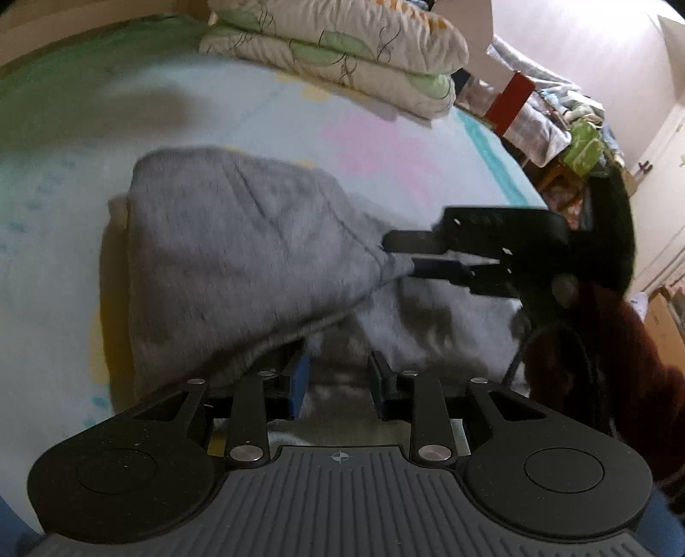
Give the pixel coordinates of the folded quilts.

343,56

